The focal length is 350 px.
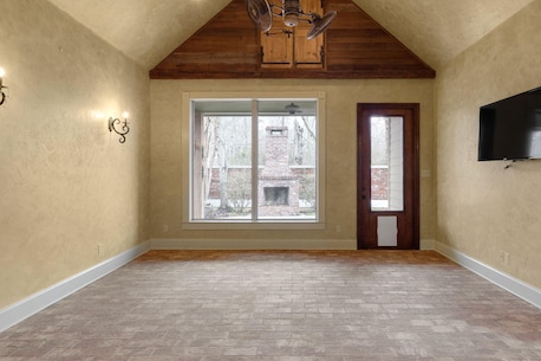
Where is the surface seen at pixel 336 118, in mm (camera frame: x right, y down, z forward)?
(1128, -1047, 5904)

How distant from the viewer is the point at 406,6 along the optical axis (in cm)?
464

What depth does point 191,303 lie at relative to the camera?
3621 mm

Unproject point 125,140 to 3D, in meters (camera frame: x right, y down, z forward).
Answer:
(-2.08, -0.59, 5.27)

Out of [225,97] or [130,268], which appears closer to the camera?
[130,268]

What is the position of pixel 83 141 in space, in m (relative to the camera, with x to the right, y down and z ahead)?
(-2.18, -0.46, 4.29)

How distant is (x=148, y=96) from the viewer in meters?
6.05

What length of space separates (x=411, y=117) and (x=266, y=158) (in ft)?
8.46

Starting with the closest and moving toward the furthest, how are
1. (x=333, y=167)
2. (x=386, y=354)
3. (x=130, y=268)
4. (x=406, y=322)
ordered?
(x=386, y=354), (x=406, y=322), (x=130, y=268), (x=333, y=167)

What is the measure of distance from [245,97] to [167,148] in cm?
158

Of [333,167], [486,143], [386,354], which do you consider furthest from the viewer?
[333,167]

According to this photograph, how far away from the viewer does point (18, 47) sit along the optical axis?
3.31 metres

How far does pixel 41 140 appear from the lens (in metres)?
3.62

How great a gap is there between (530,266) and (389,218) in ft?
8.40

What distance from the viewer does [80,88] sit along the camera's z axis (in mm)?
4248

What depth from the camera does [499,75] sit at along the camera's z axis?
3863mm

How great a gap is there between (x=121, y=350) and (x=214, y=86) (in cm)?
439

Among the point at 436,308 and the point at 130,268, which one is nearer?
the point at 436,308

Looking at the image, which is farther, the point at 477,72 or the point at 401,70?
the point at 401,70

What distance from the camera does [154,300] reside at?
376 cm

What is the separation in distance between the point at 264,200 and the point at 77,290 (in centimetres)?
302

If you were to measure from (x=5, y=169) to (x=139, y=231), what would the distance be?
8.95ft

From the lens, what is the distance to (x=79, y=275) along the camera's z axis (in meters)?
4.19
